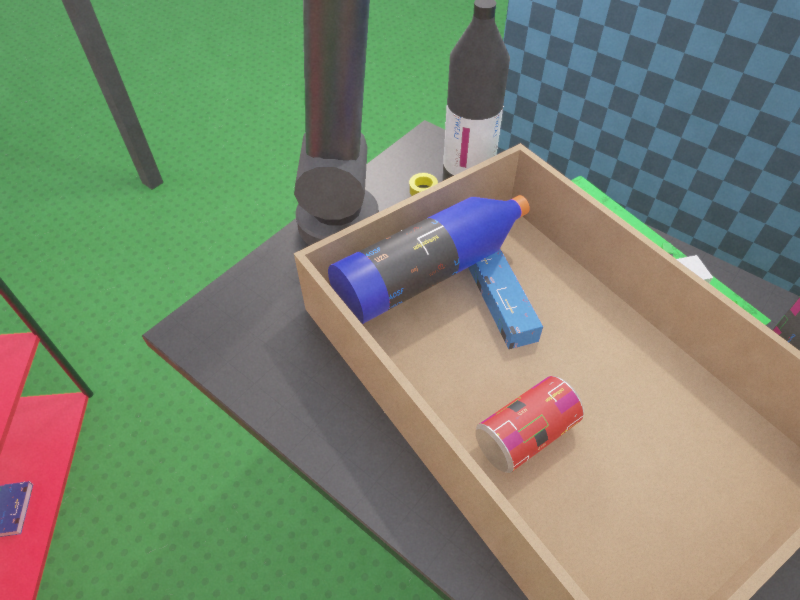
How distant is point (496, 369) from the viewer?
0.82 meters

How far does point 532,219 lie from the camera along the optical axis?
38.81 inches

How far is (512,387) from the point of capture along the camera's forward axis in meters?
0.80

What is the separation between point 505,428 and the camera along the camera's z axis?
694 millimetres

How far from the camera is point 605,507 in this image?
70.2cm

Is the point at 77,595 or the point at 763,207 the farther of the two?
the point at 77,595

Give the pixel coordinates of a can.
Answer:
[529, 423]

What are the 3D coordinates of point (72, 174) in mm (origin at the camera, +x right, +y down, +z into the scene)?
(-1205, -462, 2227)

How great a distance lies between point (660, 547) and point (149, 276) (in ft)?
5.52

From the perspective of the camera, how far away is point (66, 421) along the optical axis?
5.189 ft

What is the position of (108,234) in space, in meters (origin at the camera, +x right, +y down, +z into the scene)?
(-0.979, -0.220, 2.031)

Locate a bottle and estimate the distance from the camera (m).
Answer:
(423, 255), 0.790 m

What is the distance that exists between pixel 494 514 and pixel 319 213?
1.655ft

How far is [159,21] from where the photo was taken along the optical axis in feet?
9.63

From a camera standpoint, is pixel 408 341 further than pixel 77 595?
No

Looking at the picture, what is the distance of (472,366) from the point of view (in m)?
0.82

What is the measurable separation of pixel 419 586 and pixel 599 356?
2.586ft

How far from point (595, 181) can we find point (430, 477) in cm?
89.6

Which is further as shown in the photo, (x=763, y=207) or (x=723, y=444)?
(x=763, y=207)
